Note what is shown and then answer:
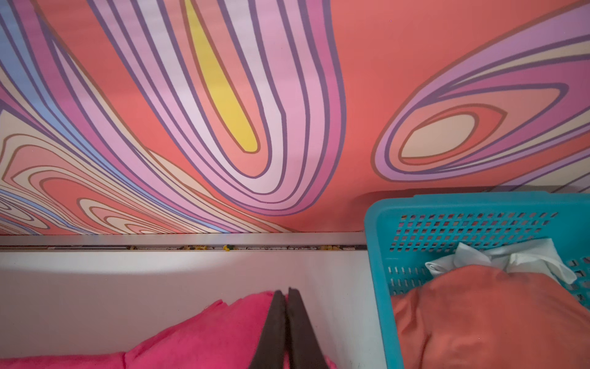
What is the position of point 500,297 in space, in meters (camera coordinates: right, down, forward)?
(0.218, 0.107, 0.208)

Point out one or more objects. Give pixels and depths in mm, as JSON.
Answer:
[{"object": "teal basket", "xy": [447, 208], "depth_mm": 236}, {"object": "coral t-shirt", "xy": [478, 313], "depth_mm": 207}]

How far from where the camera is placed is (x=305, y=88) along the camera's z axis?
17.7 cm

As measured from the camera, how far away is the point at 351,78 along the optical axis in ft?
0.55

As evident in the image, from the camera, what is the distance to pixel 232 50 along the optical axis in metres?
0.16

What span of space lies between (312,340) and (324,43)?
0.17 meters

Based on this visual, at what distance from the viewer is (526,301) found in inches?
8.09

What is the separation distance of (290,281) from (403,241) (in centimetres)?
17.1

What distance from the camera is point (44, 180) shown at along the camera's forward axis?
30.4cm

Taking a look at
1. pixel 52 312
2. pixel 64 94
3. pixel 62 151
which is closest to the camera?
pixel 64 94

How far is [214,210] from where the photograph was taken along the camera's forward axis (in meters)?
0.34

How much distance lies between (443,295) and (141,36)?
1.217 feet

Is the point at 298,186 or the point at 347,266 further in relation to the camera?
the point at 347,266

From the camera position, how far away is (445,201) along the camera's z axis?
237 mm

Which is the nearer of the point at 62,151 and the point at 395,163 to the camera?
the point at 395,163

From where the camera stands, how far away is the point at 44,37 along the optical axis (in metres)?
0.16

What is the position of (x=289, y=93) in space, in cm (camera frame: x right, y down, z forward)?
(0.4, -7.4, 18.2)

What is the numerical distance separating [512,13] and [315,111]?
136 millimetres
